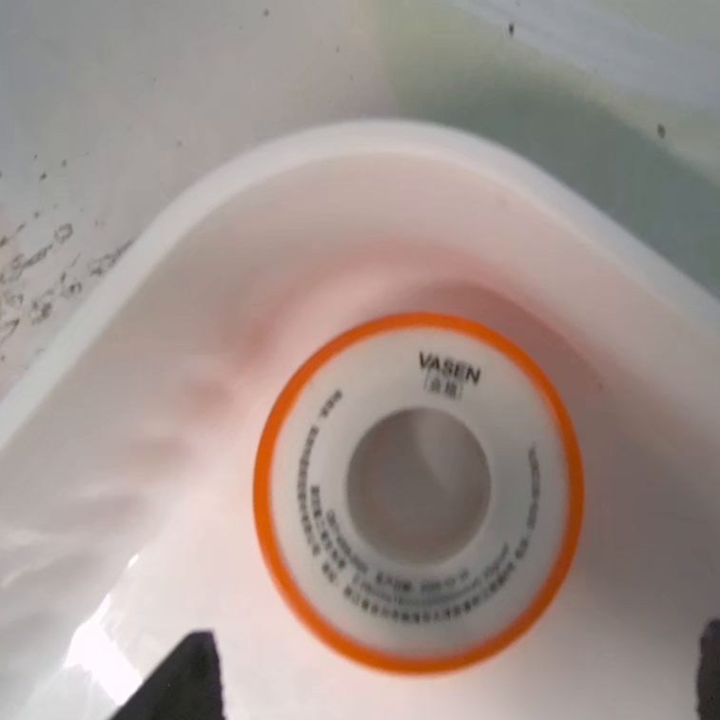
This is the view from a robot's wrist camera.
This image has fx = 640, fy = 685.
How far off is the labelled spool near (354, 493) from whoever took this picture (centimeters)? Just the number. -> 13.9
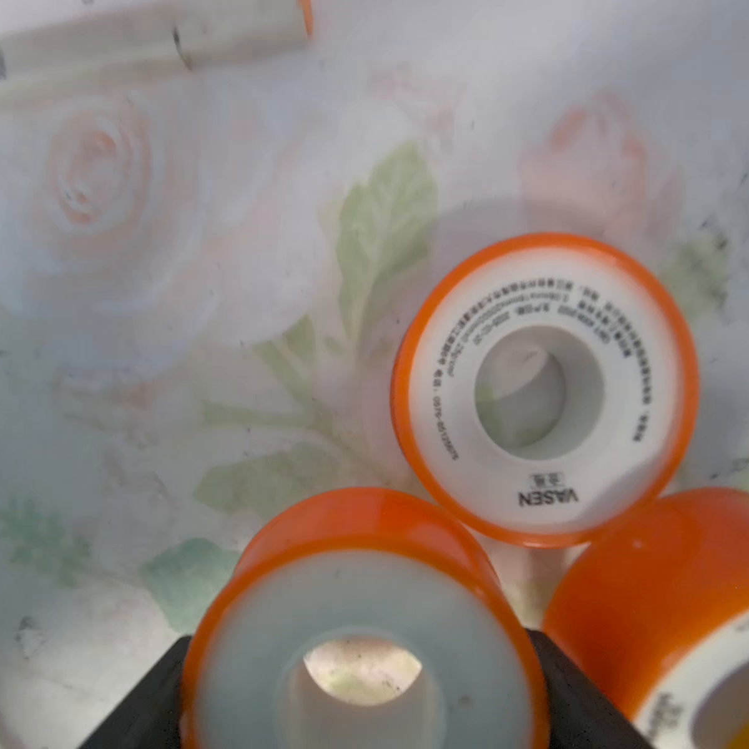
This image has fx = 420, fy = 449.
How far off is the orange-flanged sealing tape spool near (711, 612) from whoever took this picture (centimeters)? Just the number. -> 7.8
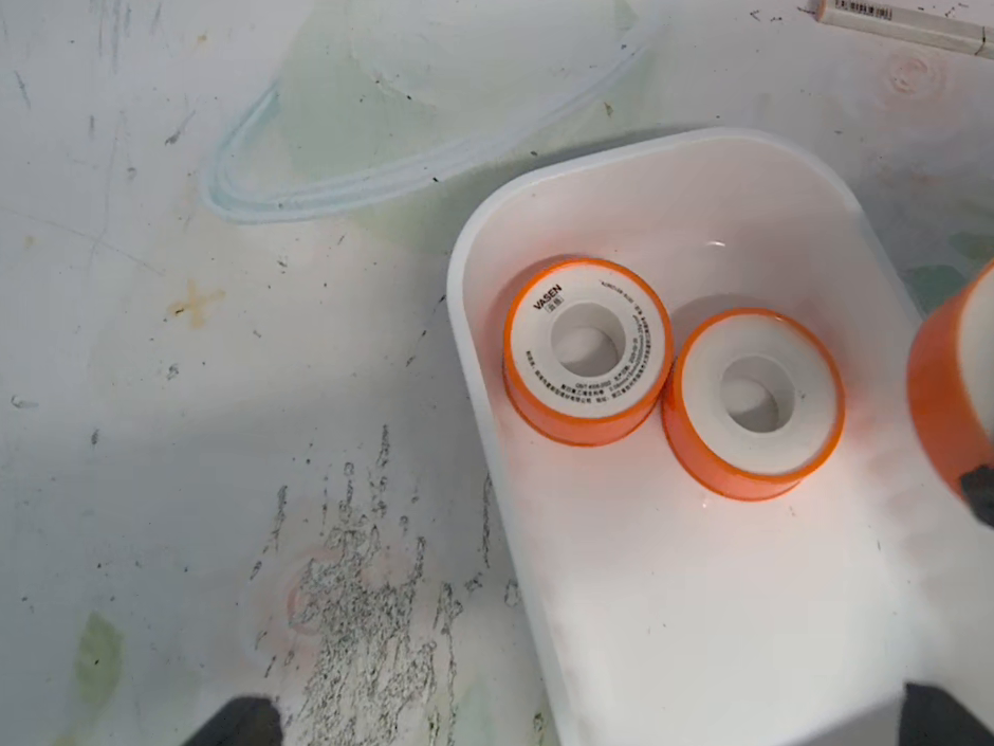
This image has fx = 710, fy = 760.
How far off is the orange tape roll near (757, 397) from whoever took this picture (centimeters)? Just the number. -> 30.3
